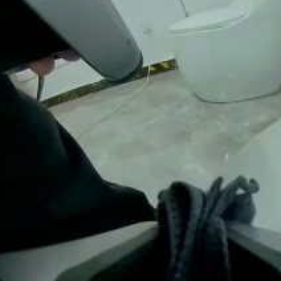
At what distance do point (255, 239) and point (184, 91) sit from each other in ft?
4.109

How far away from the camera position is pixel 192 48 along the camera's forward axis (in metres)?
0.847

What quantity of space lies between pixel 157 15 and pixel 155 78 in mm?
514

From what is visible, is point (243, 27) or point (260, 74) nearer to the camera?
point (243, 27)

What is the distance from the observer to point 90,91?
1.844 m

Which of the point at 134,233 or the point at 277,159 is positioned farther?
the point at 277,159

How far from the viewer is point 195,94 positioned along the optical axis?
116.5 cm

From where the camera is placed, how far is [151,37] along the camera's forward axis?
1.527 metres

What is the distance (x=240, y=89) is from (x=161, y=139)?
47.9 centimetres

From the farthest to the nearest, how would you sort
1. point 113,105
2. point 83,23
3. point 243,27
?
point 113,105 > point 243,27 > point 83,23

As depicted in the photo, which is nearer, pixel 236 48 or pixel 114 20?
pixel 114 20

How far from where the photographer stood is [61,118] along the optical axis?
5.403 ft

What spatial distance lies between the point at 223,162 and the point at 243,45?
521 mm

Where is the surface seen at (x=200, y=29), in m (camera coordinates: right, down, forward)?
(0.244, -0.482, 0.761)

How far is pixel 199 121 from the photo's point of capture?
37.63 inches

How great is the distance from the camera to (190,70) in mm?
966

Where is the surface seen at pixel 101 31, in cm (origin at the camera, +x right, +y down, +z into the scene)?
(-1.8, -4.6, 7.9)

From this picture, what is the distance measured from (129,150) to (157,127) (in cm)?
19.0

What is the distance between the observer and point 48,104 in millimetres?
1979

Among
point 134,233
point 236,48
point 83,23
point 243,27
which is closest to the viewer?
point 83,23

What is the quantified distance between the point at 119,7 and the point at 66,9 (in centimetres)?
167.8

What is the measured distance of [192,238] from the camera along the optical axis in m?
0.090

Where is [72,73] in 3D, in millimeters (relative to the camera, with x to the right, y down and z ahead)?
(-639, -597, 1793)
